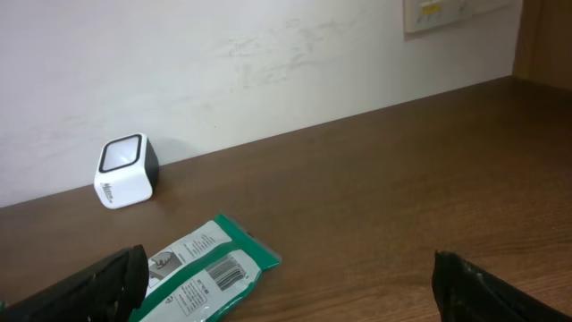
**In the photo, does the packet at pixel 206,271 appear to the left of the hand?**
yes

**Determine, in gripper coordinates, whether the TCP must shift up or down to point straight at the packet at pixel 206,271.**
down

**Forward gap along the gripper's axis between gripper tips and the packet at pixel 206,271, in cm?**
16.1

